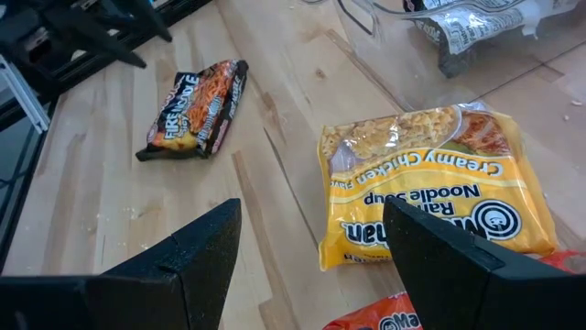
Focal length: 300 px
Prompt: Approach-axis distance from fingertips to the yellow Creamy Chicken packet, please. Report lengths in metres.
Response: Projected onto the approach axis, the distance from the fingertips to the yellow Creamy Chicken packet comes to 0.075 meters.

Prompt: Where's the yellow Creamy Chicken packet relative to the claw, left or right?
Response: To bring the tool in line with the yellow Creamy Chicken packet, nudge it right.

